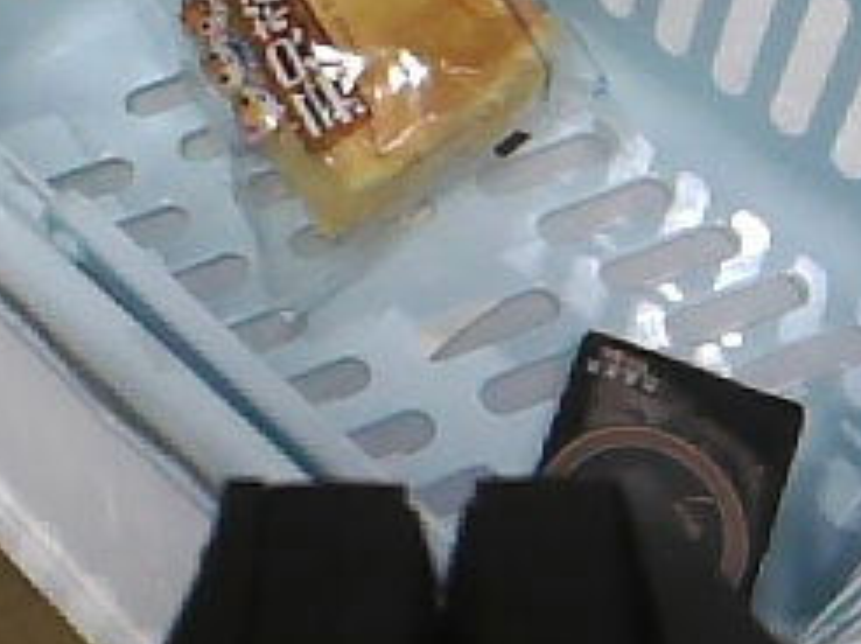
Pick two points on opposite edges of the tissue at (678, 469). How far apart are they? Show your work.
Actual size ≈ 5.3 cm
Endpoints: (550, 423), (777, 506)
Size in pixels = √((777 - 550)² + (506 - 423)²) = 242 px
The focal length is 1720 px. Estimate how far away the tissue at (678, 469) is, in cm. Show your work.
Distance = focal length · actual size / size in pixels = 1720 · 5.3 / 242 = 37.7 cm
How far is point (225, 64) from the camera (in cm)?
41.8
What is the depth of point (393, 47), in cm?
42.3
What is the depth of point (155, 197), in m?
0.453
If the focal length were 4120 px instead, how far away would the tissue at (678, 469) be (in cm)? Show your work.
Distance = focal length · actual size / size in pixels = 4120 · 5.3 / 242 = 90.2 cm
